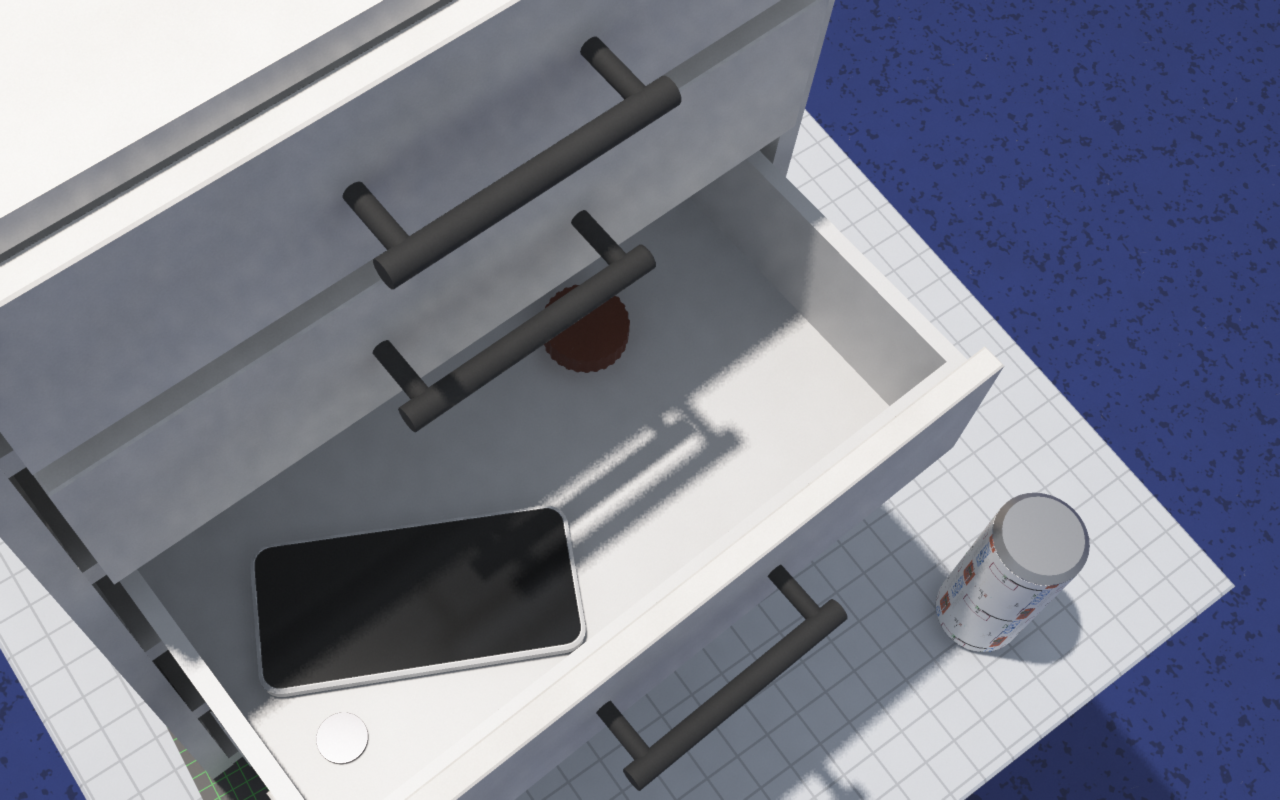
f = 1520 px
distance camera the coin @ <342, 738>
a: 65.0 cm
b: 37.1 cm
a
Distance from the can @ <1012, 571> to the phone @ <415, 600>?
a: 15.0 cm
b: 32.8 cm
b
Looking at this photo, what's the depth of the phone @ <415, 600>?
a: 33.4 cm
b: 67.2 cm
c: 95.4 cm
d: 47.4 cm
b
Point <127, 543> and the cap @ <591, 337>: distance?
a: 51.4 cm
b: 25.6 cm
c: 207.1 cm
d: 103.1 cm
b
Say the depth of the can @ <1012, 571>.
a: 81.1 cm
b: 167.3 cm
a
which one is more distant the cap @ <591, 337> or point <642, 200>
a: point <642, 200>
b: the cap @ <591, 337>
b
